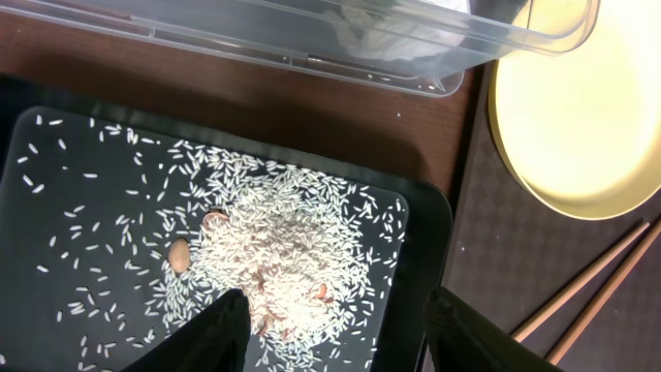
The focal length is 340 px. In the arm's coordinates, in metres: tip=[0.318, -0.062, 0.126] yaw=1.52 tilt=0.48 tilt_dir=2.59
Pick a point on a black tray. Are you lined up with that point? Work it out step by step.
Black tray: pixel (24, 96)
Where the gripper would land: (284, 229)
Gap right in the image: about -0.140 m
Gap up in the image: about 0.076 m
Image right, in the arm's axes = (cos(yaw), sin(yaw)) = (cos(1.52), sin(1.52)) = (0.051, 0.999)
Image up, in the arm's axes = (-sin(yaw), cos(yaw)) = (-0.999, 0.051)
Move = gap right * image right + gap up * image up = -0.140 * (0.051, 0.999) + 0.076 * (-0.999, 0.051) = (-0.083, -0.136) m
New position = tip + move = (0.318, -0.062) + (-0.083, -0.136) = (0.235, -0.198) m
Distance to move = sqrt((-0.083)^2 + (-0.136)^2) = 0.159 m
Lined up (within 0.02 m)? 0.159 >= 0.02, so no
